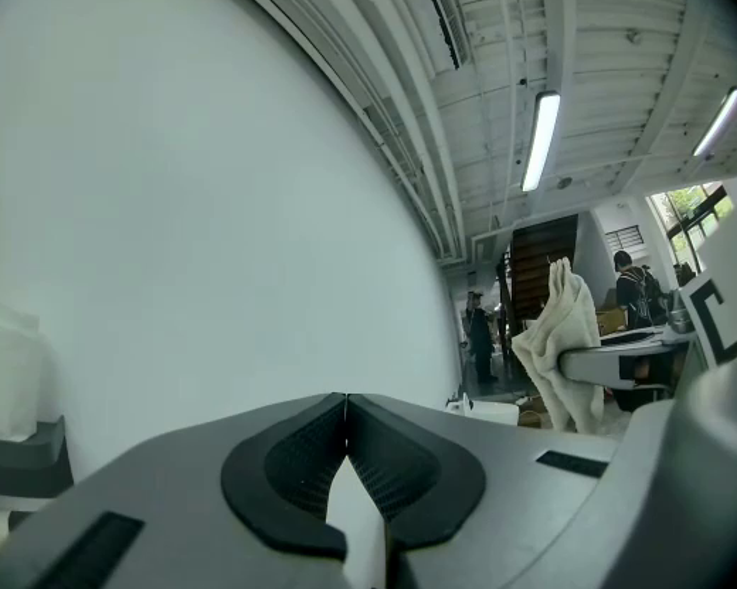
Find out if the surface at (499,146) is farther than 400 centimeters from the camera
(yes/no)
No
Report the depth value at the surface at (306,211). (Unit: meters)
0.587 meters
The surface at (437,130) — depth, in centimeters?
128.5 centimeters
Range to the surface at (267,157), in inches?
18.2 inches
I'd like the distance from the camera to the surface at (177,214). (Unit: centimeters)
25.2 centimeters
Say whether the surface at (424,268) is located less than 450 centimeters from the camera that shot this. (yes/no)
Yes
